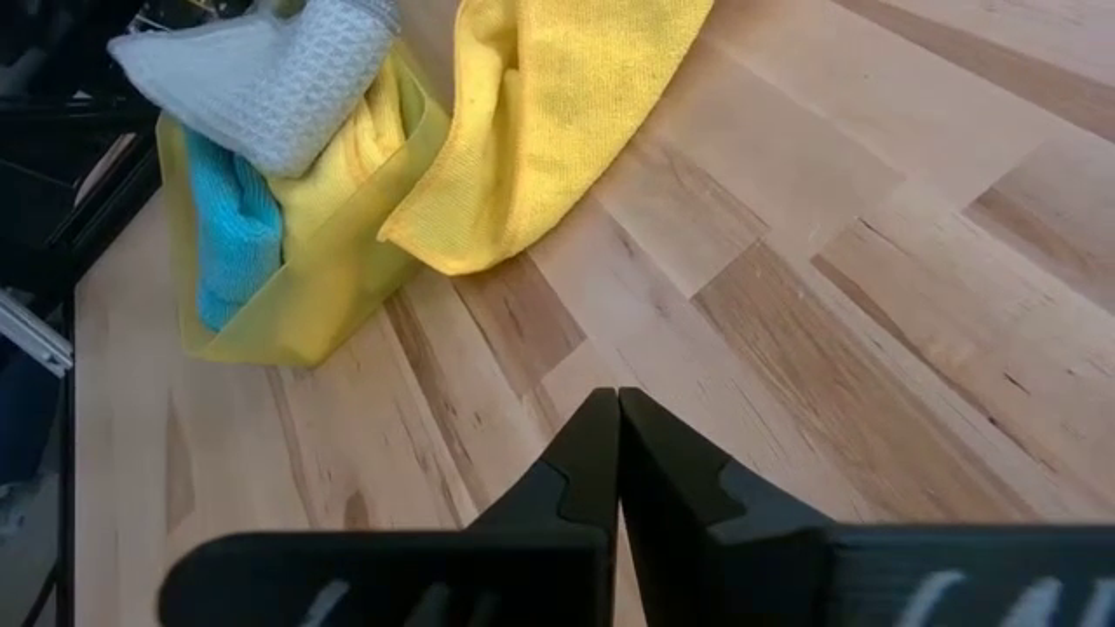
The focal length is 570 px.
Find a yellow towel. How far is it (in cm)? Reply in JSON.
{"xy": [567, 61], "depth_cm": 27.0}
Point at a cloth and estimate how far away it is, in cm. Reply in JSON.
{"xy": [237, 209], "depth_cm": 28.8}
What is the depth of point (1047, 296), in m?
0.179
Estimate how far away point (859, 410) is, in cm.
19.5
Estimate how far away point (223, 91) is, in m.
0.283
